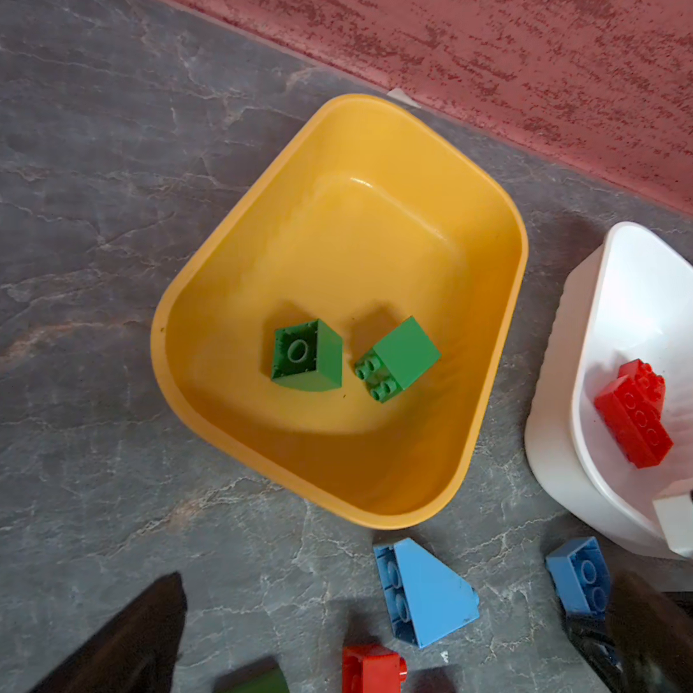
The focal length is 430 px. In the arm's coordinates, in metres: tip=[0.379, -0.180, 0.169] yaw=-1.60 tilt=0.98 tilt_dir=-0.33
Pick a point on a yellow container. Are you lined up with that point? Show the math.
Yellow container: at (352, 236)
Spot straight below the gripper: (268, 584)
Gap right in the picture ≈ 0.034 m
Gap up in the picture ≈ 0.216 m
Picture right, in the arm's axes = (cos(yaw), sin(yaw)) = (cos(-1.60), sin(-1.60)) = (-0.029, -1.000)
Picture up, in the arm's axes = (-sin(yaw), cos(yaw)) = (1.000, -0.029)
Move = gap right × picture right + gap up × picture up = 0.034 × (-0.029, -1.000) + 0.216 × (1.000, -0.029) = (0.215, -0.040) m
Target = tip + move = (0.379, -0.180) + (0.215, -0.040) = (0.594, -0.220) m
Distance to move = √(0.215² + (-0.040)²) = 0.219 m
Lined up (within 0.02 m)? 0.219 ≥ 0.02, so no
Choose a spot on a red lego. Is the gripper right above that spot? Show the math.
Red lego: at (634, 412)
Spot straight below the gripper: (268, 584)
Gap right in the picture ≈ 0.279 m
Gap up in the picture ≈ 0.116 m
Picture right, in the arm's axes = (cos(yaw), sin(yaw)) = (cos(-1.60), sin(-1.60)) = (-0.029, -1.000)
Picture up, in the arm's axes = (-sin(yaw), cos(yaw)) = (1.000, -0.029)
Move = gap right × picture right + gap up × picture up = 0.279 × (-0.029, -1.000) + 0.116 × (1.000, -0.029) = (0.108, -0.282) m
Target = tip + move = (0.379, -0.180) + (0.108, -0.282) = (0.487, -0.462) m
Distance to move = √(0.108² + (-0.282)²) = 0.302 m
Lined up (within 0.02 m)? 0.302 ≥ 0.02, so no
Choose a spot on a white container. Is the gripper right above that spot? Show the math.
White container: at (650, 289)
Spot straight below the gripper: (268, 584)
Gap right in the picture ≈ 0.322 m
Gap up in the picture ≈ 0.232 m
Picture right, in the arm's axes = (cos(yaw), sin(yaw)) = (cos(-1.60), sin(-1.60)) = (-0.029, -1.000)
Picture up, in the arm's axes = (-sin(yaw), cos(yaw)) = (1.000, -0.029)
Move = gap right × picture right + gap up × picture up = 0.322 × (-0.029, -1.000) + 0.232 × (1.000, -0.029) = (0.223, -0.329) m
Target = tip + move = (0.379, -0.180) + (0.223, -0.329) = (0.602, -0.509) m
Distance to move = √(0.223² + (-0.329)²) = 0.397 m
Lined up (within 0.02 m)? 0.397 ≥ 0.02, so no
